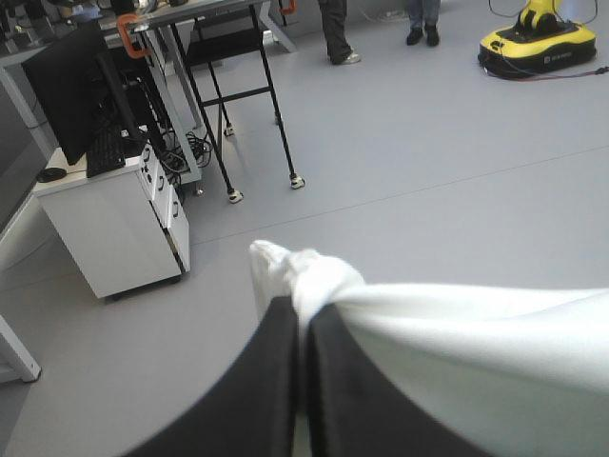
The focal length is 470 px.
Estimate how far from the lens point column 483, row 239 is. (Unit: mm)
Around 2046 millimetres

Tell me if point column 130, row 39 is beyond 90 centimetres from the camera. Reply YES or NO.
YES

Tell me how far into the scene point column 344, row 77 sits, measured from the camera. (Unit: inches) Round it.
Around 163 inches

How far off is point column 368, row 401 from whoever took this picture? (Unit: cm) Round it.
Around 7 centimetres

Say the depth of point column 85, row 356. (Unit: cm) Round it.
Around 197 centimetres

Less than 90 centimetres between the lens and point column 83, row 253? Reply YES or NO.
NO

